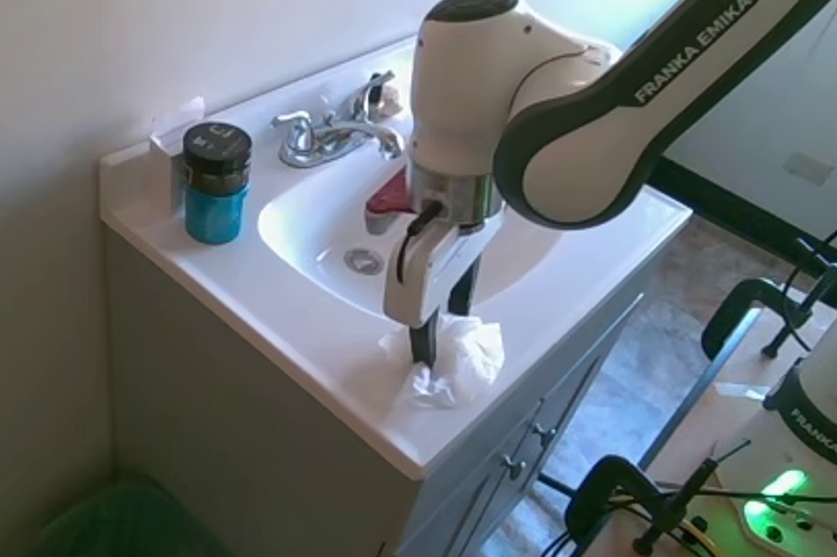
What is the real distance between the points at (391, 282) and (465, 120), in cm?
14.6
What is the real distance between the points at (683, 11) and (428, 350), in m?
0.378
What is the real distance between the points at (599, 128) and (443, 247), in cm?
18.6
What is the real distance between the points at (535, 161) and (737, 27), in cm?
13.8
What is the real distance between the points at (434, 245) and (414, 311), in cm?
5.8
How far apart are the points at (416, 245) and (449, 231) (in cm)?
3.9
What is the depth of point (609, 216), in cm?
55.5
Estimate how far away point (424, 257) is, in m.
0.659
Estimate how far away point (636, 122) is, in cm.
51.6
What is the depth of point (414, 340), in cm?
76.8
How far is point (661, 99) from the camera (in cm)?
50.7
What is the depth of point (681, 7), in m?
0.492
